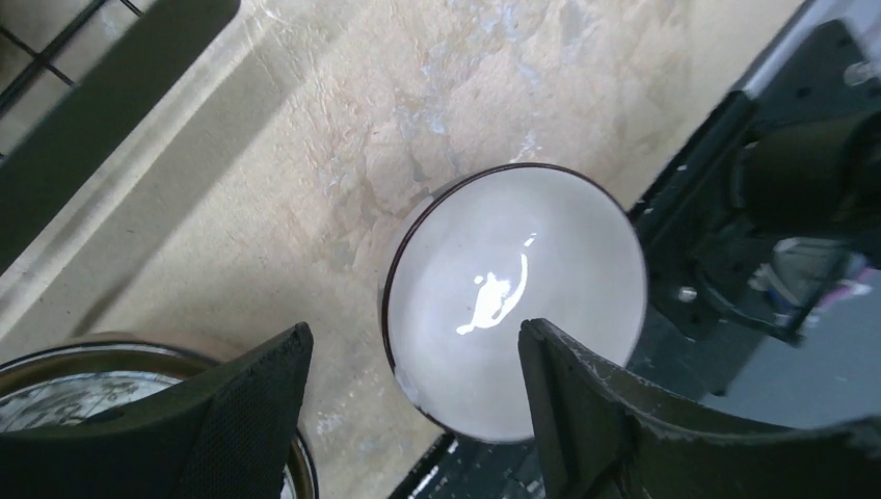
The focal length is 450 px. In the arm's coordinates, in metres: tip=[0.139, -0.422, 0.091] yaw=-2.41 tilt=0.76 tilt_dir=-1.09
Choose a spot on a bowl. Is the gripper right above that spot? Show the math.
Bowl: at (518, 250)
Where the gripper would land: (393, 288)
Error right in the picture ≈ 0.058 m
Error up in the picture ≈ 0.020 m
Picture right, in the arm's axes = (cos(yaw), sin(yaw)) = (cos(-2.41), sin(-2.41)) = (-0.744, -0.668)
Picture up, in the arm's axes = (-sin(yaw), cos(yaw)) = (0.668, -0.744)
Move = error right · picture right + error up · picture up = 0.058 · (-0.744, -0.668) + 0.020 · (0.668, -0.744) = (-0.030, -0.054) m
New position = tip + move = (0.139, -0.422) + (-0.030, -0.054) = (0.109, -0.476) m
Length of the move = √((-0.030)² + (-0.054)²) = 0.062 m
Lined up (within 0.02 m)? 0.062 ≥ 0.02, so no
